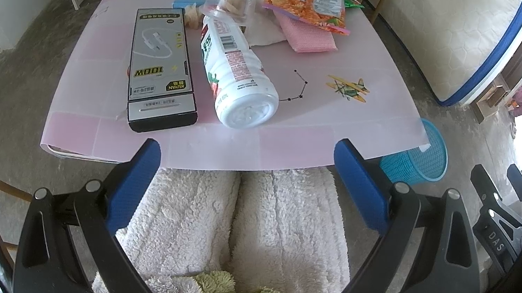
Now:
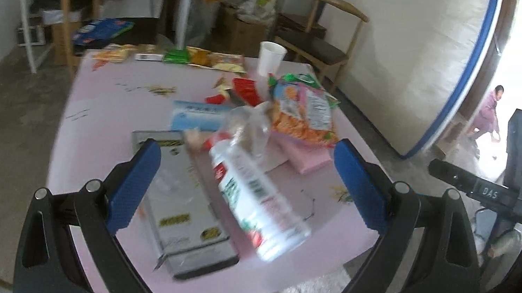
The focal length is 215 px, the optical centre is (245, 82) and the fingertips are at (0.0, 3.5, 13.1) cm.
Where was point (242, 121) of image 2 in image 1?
out of view
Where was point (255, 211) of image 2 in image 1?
[218, 61]
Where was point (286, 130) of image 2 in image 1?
[281, 4]
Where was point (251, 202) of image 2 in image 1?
[217, 53]
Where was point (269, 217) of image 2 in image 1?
[229, 66]
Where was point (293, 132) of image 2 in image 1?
[290, 8]
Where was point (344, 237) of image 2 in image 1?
[331, 130]
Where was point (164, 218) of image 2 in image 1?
[139, 69]
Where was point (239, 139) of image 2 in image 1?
[222, 2]
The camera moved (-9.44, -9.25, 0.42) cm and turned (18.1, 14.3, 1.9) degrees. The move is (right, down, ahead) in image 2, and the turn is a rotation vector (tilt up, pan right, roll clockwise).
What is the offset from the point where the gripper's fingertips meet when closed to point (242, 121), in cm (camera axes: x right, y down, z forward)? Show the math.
Match in image 1: out of view, so can't triangulate
Depth ≈ 27.8 cm
Right of the camera = (x - centre x) × depth / focal length = (242 - 245) × 27.8 / 215 = -0.4 cm
Down from the camera = (y - centre y) × depth / focal length = (121 - 82) × 27.8 / 215 = 5.0 cm
From the fingertips = (right, down, depth) - fingertips = (-0.4, 5.0, 27.8) - (0.0, 3.5, 13.1) = (-0.4, 1.5, 14.7) cm
Is that point where the fingertips would close? no
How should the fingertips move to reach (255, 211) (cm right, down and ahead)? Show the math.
Match in image 1: (218, 61)
Lens distortion: noticeable, but triangulation still works here
Corrected for the turn = (218, 61) rotated by (-18.1, -14.3, -1.9) degrees = (159, 133)
Parallax in x = 159 - 255 = -96 px
Pixels from centre = 159 - 245 = -86 px
Depth = (focal length × move right - pixels from centre × move ahead) / parallax = (215 × (-9.44) - (-86) × 0.42) / (-96) = (-2029.6 - (-36.12)) / (-96) = -1993.48 / (-96) = 20.8 cm
Right of the camera ≈ 1.1 cm
Down from the camera ≈ 14.4 cm
From the fingertips = (right, down, depth) - fingertips = (1.1, 14.4, 20.8) - (0.0, 3.5, 13.1) = (1.1, 10.9, 7.7) cm
Is that point where the fingertips would close? no
